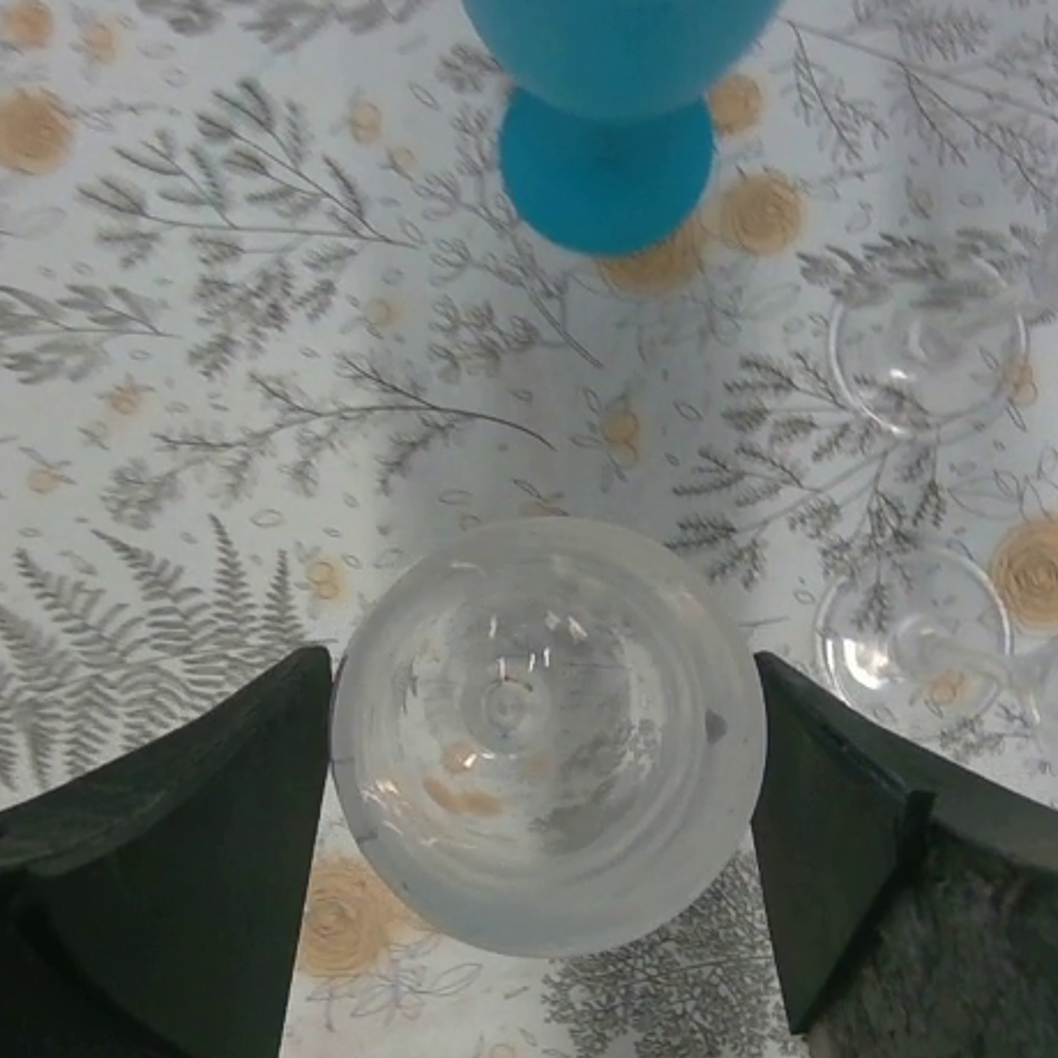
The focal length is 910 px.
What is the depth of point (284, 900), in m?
0.123
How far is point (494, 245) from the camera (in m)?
0.316
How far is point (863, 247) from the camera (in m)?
0.313
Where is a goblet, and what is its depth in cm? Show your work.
Location: (549, 747)
Endpoints: (548, 519), (548, 955)
Size in the image = 955 - 519 = 436 px
Real size ≈ 6.3 cm
Distance from the camera = focal length · real size / size in the image = 910 · 6.3 / 436 = 13.1 cm
